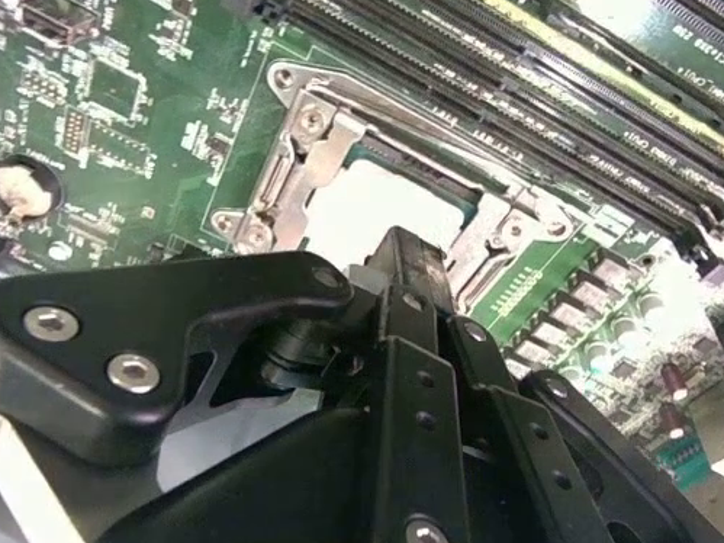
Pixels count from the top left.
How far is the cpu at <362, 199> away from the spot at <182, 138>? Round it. 6 cm.
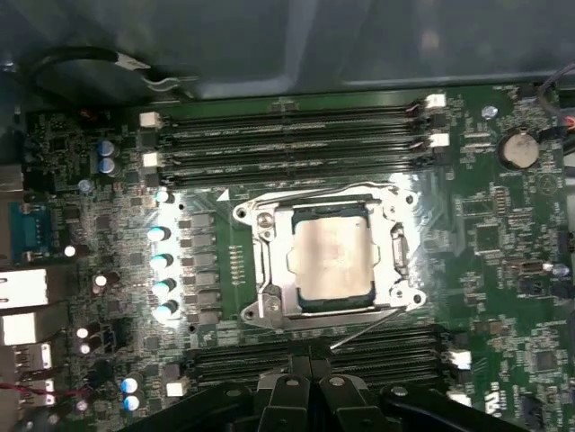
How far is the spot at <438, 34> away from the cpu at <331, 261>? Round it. 12 cm.
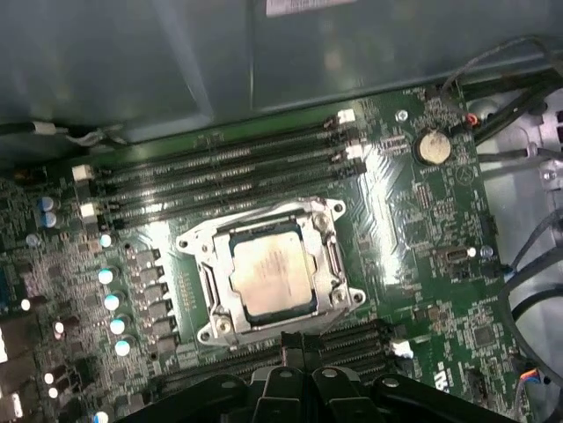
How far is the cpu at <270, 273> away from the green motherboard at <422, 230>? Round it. 10 cm.
